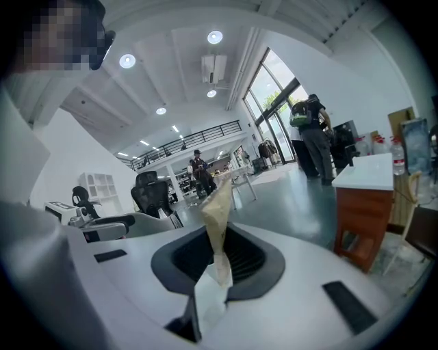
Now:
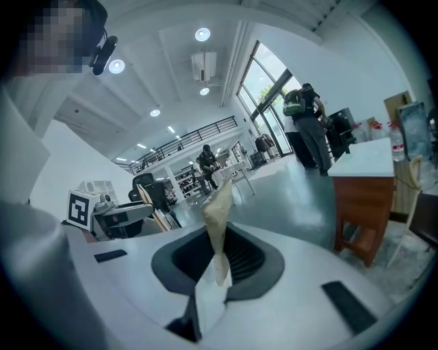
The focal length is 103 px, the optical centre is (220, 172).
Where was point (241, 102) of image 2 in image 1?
[247, 107]
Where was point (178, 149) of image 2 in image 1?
[182, 149]
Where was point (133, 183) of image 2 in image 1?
[137, 180]
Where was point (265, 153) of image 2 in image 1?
[268, 159]
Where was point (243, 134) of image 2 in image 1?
[246, 138]
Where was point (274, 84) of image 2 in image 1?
[281, 92]
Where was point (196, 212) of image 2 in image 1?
[195, 213]
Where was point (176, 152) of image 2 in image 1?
[179, 152]
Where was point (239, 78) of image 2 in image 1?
[247, 84]
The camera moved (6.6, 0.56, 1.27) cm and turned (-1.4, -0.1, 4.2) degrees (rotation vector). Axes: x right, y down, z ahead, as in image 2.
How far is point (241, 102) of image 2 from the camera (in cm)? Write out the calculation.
In image 1: (247, 107)
Lens distortion: too large to triangulate
Estimated depth ≈ 522.1 cm
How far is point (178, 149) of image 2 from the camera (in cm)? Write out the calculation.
In image 1: (182, 149)
Lens distortion: small
Without the rotation = (182, 149) rotated by (1.4, 0.1, -4.2) degrees = (180, 149)
Parallax in x = 180 - 178 = 2 px, too small to triangulate
Estimated depth ≈ 615.3 cm
